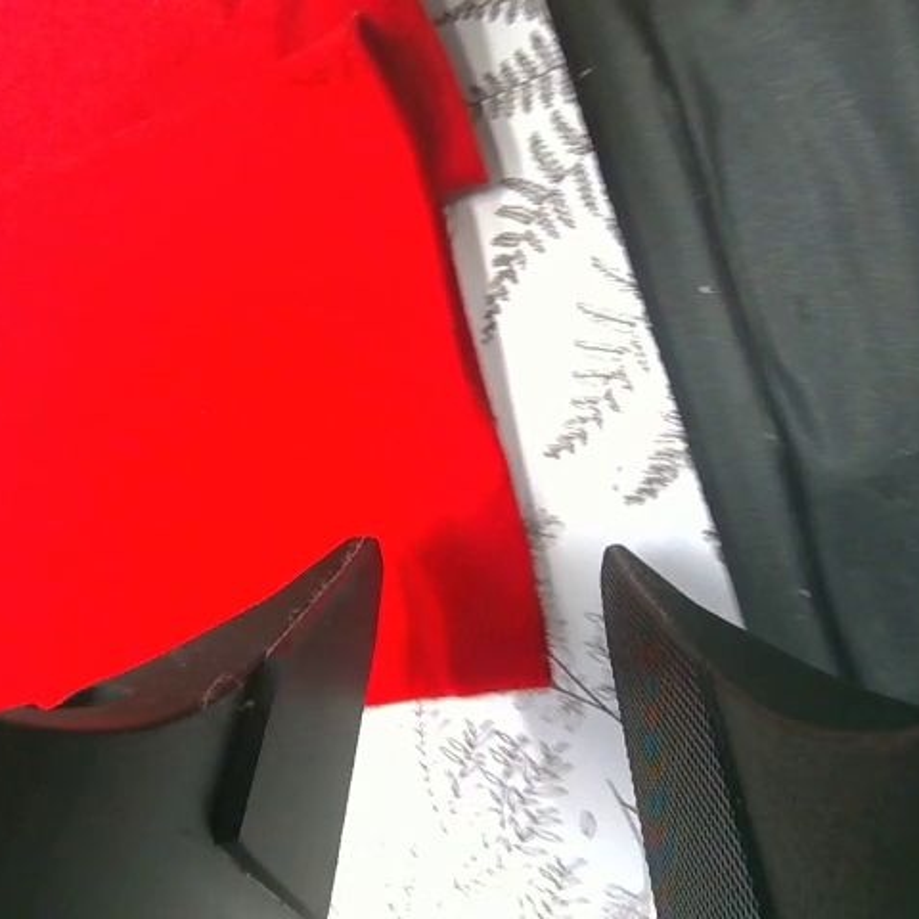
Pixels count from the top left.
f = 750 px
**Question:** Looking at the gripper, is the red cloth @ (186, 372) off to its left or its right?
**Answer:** left

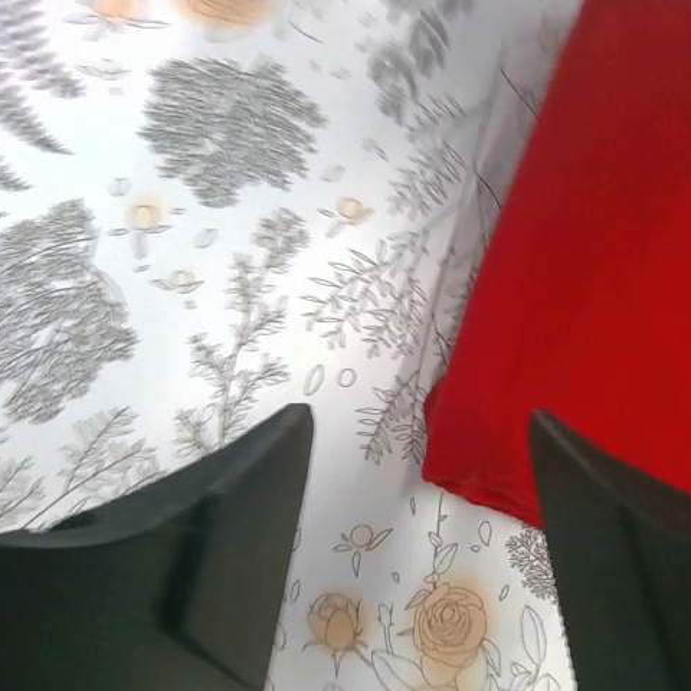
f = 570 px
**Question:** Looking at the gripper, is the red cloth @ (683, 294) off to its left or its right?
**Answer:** right

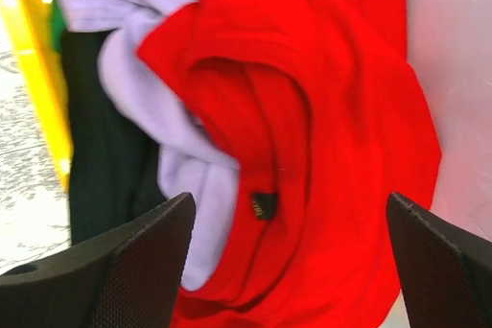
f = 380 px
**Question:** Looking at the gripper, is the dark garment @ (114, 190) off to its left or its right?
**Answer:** left

